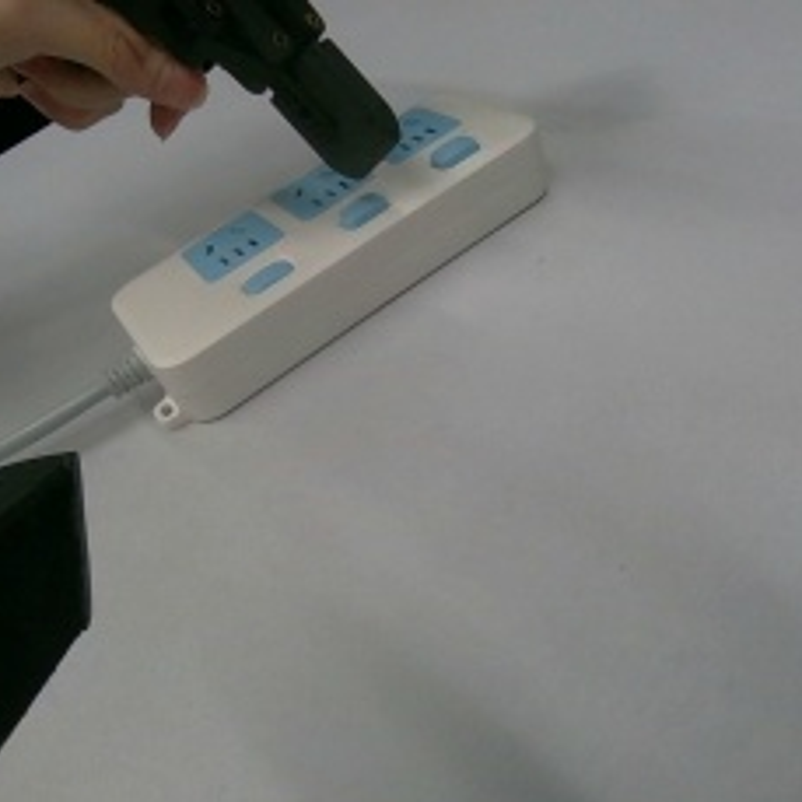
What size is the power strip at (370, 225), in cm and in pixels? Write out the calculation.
True size ≈ 16.1 cm
Endpoints: (147, 365), (533, 124)
Size in the image = √((533 - 147)² + (365 - 124)²) = 455 px
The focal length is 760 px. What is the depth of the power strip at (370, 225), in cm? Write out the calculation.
Depth = focal length × true size / size in the image = 760 × 16.1 / 455 = 26.9 cm
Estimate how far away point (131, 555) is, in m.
0.240
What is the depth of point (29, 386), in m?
0.329
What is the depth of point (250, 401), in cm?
26.9
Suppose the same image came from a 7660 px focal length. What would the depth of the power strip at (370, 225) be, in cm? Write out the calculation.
Depth = focal length × true size / size in the image = 7660 × 16.1 / 455 = 271.0 cm
